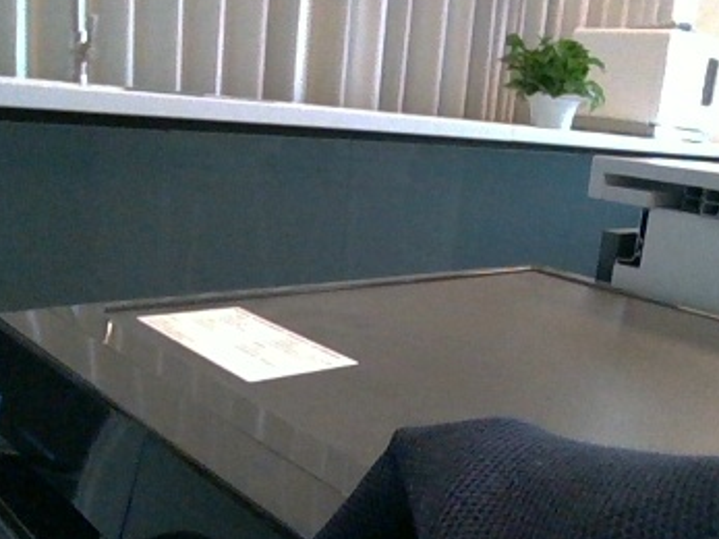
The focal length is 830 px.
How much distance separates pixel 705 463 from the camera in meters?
0.081

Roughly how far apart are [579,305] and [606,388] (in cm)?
19.7

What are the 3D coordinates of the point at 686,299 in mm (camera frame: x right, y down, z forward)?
(276, 25, 677)

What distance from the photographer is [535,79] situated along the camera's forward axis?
2078 millimetres

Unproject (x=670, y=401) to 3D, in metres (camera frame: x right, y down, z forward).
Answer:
(0.167, 0.071, 0.430)

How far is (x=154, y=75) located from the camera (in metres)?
1.642

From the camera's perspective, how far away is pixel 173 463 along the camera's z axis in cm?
30.0

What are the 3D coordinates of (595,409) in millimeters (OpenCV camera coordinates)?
(118, 70, 403)

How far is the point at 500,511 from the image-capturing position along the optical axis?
8.5 cm

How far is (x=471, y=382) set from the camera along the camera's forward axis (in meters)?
0.419

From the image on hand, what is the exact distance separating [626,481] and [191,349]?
1.131 feet

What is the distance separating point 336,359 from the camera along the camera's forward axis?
42.5 cm

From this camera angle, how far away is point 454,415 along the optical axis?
1.211ft

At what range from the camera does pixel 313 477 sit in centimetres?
28.6

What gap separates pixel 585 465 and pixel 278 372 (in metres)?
0.313
